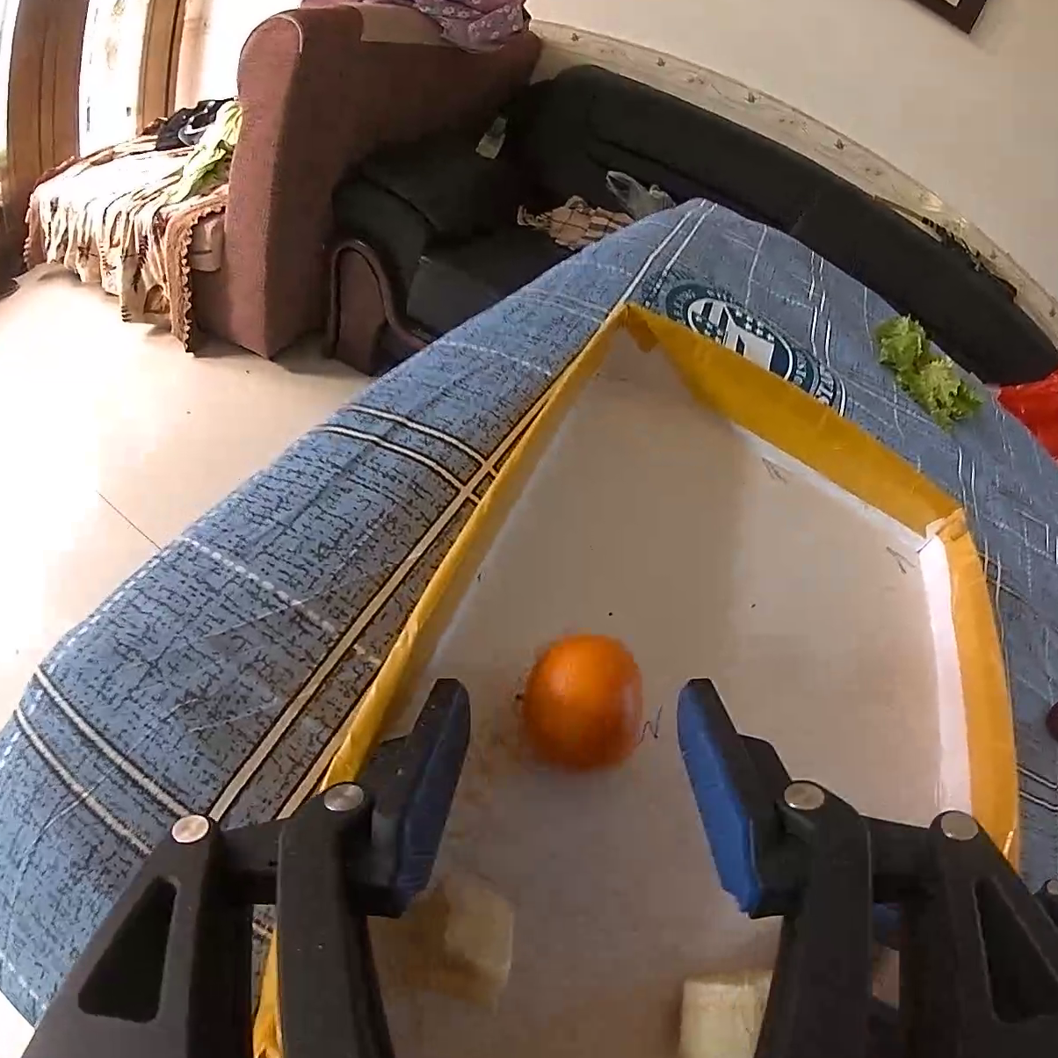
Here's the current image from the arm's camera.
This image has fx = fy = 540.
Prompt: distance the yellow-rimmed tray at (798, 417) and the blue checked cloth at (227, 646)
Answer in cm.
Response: roughly 27.1 centimetres

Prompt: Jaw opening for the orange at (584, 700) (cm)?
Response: roughly 3.3 centimetres

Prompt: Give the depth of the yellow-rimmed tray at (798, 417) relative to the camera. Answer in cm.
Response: roughly 26.1 centimetres

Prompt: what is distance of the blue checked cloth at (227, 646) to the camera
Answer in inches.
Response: roughly 4.9 inches

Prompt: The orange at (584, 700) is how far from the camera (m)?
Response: roughly 0.130 metres

